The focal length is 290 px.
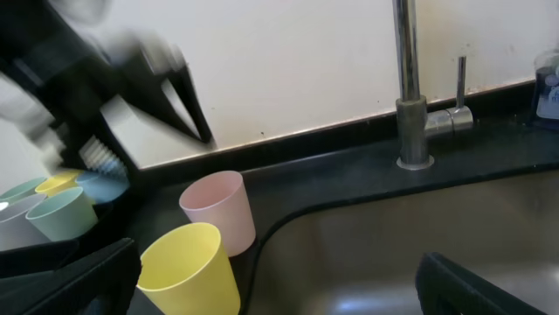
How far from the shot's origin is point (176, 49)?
45.3cm

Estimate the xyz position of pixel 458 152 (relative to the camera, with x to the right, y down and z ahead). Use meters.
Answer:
(0.261, -0.011, 0.411)

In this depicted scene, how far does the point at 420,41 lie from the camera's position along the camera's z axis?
0.440 meters

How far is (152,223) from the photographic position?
46.5 centimetres

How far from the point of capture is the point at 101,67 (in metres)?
0.180

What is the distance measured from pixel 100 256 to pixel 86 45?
0.175m

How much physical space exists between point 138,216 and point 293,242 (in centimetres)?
28.5

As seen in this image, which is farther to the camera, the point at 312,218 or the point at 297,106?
the point at 297,106

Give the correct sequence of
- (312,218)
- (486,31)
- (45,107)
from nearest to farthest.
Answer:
(45,107) < (312,218) < (486,31)

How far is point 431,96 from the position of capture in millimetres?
477

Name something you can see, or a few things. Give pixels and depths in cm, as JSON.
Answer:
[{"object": "faucet", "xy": [410, 87], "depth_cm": 36.5}, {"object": "pink cup", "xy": [220, 210], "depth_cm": 30.6}]

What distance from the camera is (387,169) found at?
1.378 feet

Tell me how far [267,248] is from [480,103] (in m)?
0.416

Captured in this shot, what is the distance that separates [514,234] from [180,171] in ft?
1.747

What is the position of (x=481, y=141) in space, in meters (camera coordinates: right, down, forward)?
(0.301, -0.028, 0.420)

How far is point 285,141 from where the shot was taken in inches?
19.61

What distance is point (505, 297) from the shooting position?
0.068 m

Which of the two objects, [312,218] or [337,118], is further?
[337,118]
